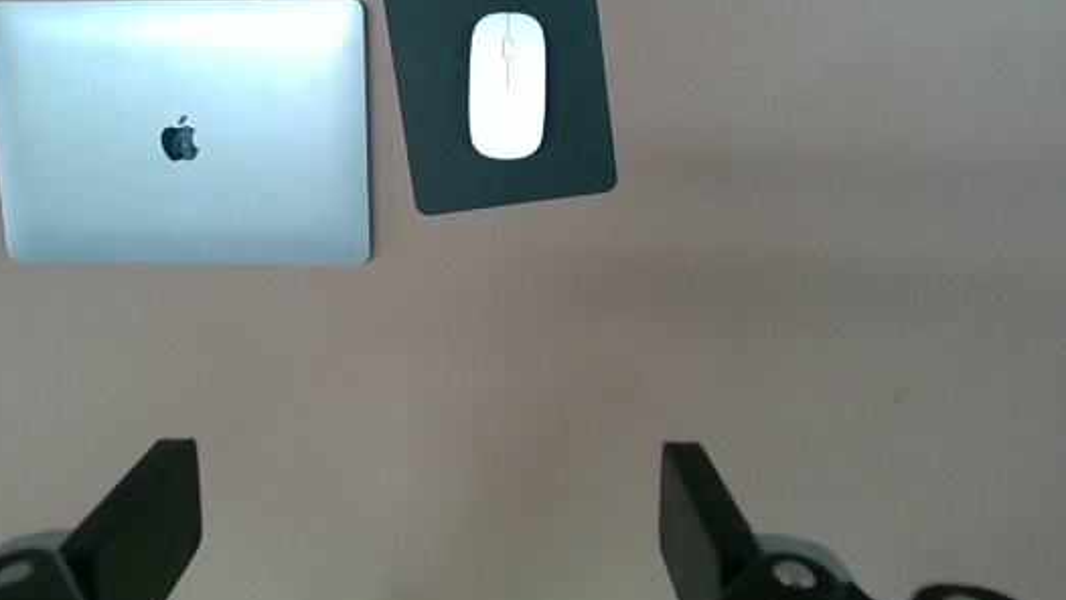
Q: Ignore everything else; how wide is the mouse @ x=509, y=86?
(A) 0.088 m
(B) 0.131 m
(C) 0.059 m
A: (C) 0.059 m
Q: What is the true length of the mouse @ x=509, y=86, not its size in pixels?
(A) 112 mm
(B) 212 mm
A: (A) 112 mm
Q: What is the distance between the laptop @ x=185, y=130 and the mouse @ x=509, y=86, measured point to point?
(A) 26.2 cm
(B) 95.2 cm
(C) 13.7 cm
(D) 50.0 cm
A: (A) 26.2 cm
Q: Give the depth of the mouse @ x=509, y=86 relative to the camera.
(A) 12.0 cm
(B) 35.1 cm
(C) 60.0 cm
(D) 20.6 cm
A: (C) 60.0 cm
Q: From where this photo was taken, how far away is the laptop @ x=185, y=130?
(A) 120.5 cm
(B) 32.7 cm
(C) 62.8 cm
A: (C) 62.8 cm
